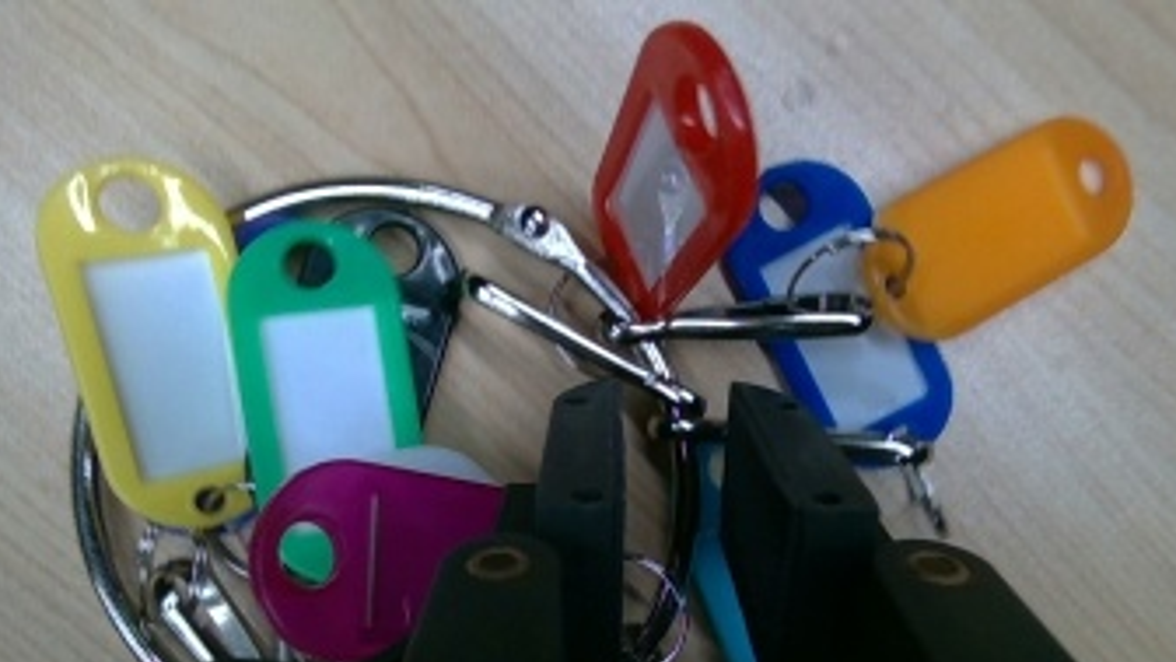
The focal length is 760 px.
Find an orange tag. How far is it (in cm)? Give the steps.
Location: (999, 218)
Edges: (962, 165), (1034, 292)
Size in pixels = √((1034 - 962)² + (292 - 165)²) = 146 px
Physical size ≈ 2.2 cm
Depth = focal length · physical size / size in pixels = 760 · 2.2 / 146 = 11.5 cm
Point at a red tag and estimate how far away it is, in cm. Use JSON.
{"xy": [677, 166], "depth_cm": 7.8}
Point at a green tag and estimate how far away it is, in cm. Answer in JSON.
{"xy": [323, 359], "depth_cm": 10.0}
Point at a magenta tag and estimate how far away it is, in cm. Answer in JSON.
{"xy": [369, 555], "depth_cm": 9.6}
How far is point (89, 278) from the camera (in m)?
0.095
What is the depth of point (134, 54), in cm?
10.8
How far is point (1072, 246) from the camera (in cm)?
11.5
